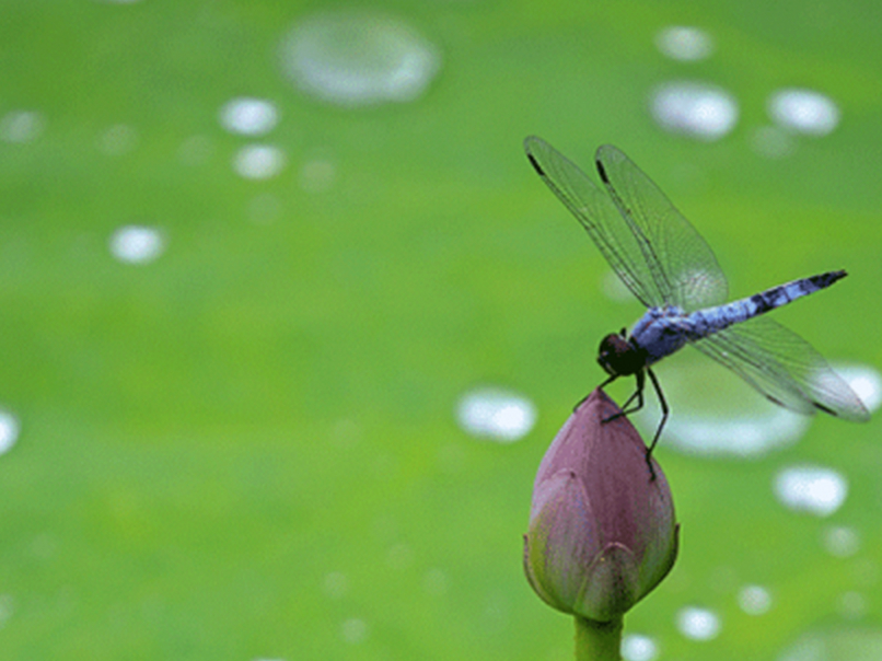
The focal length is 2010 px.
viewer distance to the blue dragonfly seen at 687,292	24 cm
